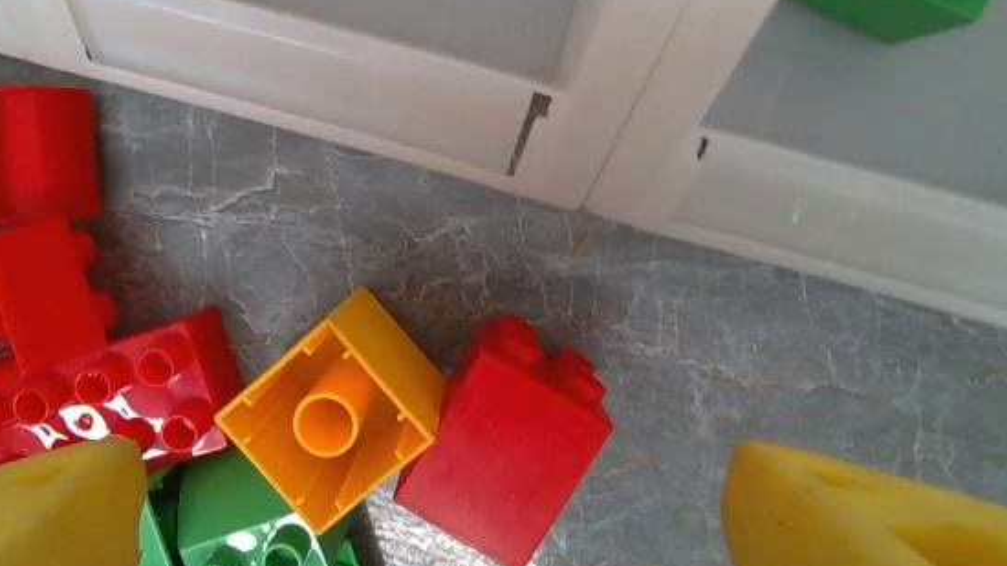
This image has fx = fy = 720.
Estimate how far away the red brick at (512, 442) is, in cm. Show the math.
Actual size ≈ 3.3 cm
Edges: (443, 401), (580, 483)
Size in the image = √((580 - 443)² + (483 - 401)²) = 160 px
Depth = focal length × actual size / size in the image = 720 × 3.3 / 160 = 14.8 cm
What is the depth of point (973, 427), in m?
0.172
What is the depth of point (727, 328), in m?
0.175
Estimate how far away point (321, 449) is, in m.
0.142
